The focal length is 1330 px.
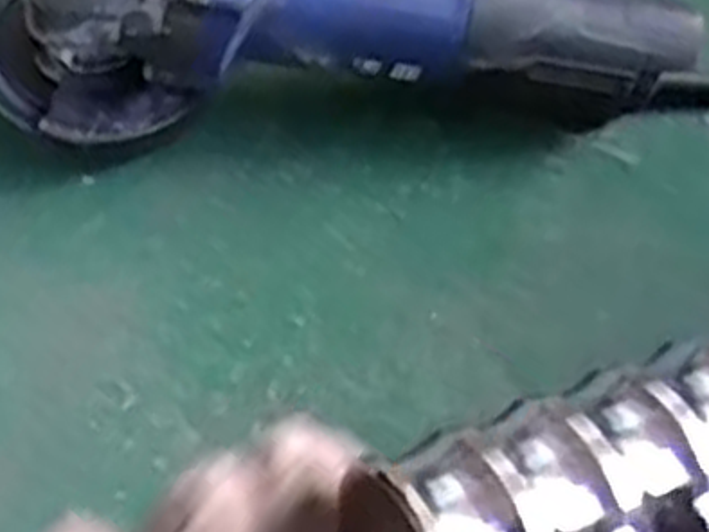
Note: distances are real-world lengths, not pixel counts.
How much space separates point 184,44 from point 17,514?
0.185 meters

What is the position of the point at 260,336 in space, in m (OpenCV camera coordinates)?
(-0.037, 0.028, 0.527)

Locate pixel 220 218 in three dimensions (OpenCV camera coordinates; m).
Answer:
(-0.056, -0.020, 0.551)

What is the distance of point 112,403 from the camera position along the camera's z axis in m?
0.507

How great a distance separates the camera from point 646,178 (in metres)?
0.569

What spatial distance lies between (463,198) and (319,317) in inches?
3.30

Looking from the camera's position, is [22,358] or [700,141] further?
[700,141]

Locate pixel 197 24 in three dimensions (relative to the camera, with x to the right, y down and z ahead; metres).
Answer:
(-0.059, -0.091, 0.492)

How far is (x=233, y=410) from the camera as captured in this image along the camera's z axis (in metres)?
0.511

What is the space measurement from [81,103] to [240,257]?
0.296 feet

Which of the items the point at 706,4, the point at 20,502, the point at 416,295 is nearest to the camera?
the point at 20,502

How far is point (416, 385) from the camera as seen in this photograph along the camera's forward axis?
52.2 cm

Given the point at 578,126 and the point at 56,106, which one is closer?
the point at 56,106

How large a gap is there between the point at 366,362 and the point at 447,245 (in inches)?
2.54

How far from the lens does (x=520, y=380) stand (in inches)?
20.75

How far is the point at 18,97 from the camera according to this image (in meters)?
0.542

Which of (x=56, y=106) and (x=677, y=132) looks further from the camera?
(x=677, y=132)

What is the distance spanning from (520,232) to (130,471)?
18.7 centimetres

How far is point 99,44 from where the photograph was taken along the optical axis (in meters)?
0.510

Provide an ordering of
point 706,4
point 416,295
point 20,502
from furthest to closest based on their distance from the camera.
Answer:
point 706,4 → point 416,295 → point 20,502

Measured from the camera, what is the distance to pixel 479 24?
0.526m

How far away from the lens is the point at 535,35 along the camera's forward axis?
1.731ft

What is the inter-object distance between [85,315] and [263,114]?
126mm
